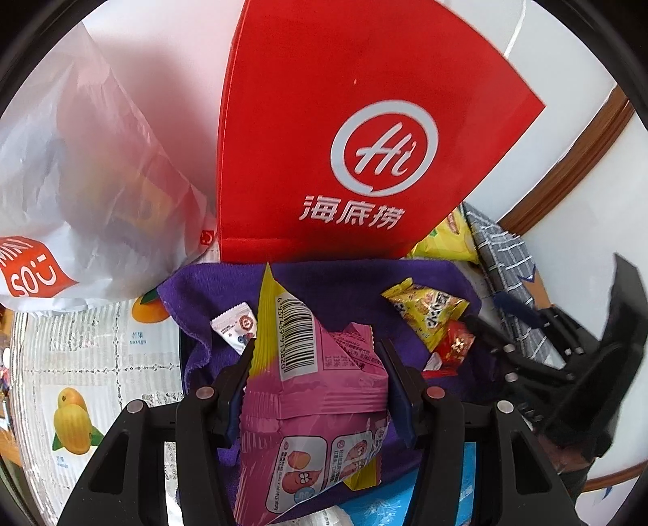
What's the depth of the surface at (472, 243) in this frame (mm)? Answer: The z-distance from the camera to the surface at (472, 243) is 368 mm.
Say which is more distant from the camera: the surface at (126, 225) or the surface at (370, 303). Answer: Depth comparison of the surface at (126, 225) and the surface at (370, 303): the farther is the surface at (370, 303).
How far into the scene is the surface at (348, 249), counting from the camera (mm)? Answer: Seen from the camera, the surface at (348, 249) lies at a depth of 252 mm.
